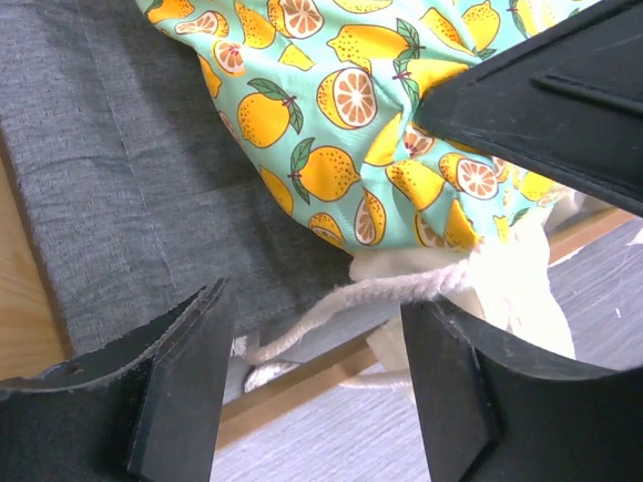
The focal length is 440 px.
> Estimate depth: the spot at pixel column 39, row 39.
0.217 m
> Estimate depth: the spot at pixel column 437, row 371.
0.099 m
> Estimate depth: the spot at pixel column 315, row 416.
0.294 m
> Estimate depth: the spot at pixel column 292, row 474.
0.281 m
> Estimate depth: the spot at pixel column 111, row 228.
0.213 m
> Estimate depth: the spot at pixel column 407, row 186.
0.132 m
